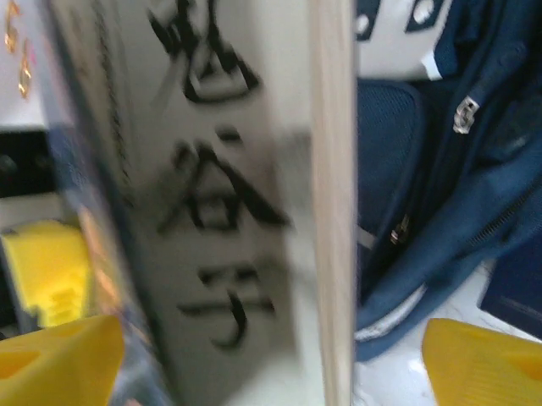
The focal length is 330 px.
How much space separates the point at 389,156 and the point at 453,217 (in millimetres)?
59

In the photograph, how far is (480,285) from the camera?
0.22m

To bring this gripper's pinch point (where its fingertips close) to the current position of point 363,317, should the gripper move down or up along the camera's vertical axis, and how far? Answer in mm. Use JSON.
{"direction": "down", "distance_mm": 35}

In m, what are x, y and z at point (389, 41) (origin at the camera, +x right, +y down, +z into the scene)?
(0.084, -0.117, 0.234)

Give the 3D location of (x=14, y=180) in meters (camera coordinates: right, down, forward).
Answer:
(-0.150, -0.015, 0.193)

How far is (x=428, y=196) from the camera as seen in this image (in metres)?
0.19

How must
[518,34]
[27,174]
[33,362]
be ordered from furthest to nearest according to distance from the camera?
[27,174], [518,34], [33,362]

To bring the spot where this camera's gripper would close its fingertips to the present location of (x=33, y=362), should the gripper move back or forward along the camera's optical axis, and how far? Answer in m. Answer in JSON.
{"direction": "back", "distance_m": 0.027}

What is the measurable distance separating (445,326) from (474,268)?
0.392 feet

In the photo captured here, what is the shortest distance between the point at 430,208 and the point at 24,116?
619 mm

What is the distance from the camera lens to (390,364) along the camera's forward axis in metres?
0.27

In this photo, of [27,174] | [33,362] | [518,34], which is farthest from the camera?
[27,174]

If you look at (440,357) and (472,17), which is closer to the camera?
(440,357)

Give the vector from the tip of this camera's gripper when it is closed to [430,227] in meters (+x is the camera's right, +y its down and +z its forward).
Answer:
(0.086, -0.024, 0.087)

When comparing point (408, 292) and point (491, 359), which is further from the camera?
point (408, 292)

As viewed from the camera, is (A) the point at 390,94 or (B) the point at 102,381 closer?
(B) the point at 102,381

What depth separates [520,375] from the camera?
62 mm

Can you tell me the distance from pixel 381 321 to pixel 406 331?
21 millimetres

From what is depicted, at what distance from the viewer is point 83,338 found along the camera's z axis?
0.08 meters

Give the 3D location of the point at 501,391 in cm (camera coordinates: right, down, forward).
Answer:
(4.4, 3.6, 6.3)

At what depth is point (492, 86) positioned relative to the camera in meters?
0.17

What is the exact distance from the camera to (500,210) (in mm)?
163

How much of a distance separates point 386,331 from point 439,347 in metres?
0.15

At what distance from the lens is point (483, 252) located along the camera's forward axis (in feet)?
0.57

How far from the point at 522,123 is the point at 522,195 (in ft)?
0.12

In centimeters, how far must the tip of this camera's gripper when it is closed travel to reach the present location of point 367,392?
24.9

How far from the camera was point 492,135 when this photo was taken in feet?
0.53
